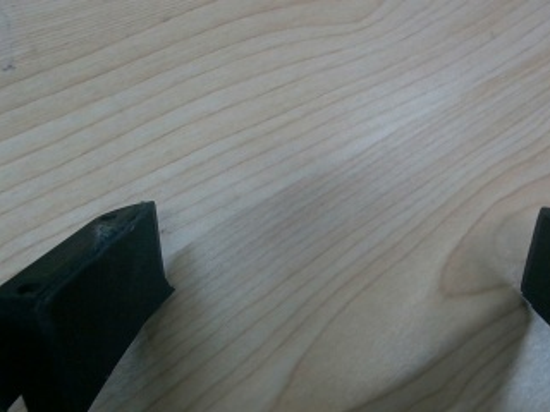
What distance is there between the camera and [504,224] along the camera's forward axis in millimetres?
100

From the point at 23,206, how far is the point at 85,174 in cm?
1.8

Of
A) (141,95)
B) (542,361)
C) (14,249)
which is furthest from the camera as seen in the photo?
(141,95)

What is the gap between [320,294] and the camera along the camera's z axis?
96mm

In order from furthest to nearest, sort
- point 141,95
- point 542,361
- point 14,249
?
point 141,95
point 14,249
point 542,361

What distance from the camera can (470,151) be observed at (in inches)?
4.36

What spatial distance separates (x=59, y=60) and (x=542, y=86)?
0.550 feet

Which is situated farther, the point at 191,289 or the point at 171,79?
the point at 171,79

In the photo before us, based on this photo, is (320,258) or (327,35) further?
(327,35)

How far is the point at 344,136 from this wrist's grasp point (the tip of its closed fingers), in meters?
0.030

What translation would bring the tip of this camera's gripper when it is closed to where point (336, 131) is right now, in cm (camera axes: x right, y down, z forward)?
(0.0, -3.1, 0.5)

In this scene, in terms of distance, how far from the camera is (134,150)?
0.118 metres

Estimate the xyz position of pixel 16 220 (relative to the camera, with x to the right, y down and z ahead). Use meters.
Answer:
(-0.072, 0.004, 0.111)

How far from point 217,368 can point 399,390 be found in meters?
0.043

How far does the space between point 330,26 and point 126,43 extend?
0.074 metres

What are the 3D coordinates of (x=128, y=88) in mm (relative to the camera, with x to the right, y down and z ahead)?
(-49, -39, 129)

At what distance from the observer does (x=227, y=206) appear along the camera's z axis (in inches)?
4.24

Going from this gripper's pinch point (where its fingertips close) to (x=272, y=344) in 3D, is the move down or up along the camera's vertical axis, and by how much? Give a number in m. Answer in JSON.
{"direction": "down", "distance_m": 0.026}

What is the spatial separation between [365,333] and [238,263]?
0.037 m

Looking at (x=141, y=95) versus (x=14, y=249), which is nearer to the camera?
(x=14, y=249)

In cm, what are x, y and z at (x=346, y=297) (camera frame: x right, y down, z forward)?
(1.8, 2.4, 9.5)

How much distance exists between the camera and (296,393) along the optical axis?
8.6 cm

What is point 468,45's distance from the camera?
13.0cm

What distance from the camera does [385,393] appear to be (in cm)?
8.5

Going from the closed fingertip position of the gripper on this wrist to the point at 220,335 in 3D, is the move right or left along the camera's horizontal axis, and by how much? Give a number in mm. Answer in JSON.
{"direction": "left", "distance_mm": 33}

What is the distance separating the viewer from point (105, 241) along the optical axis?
70 millimetres
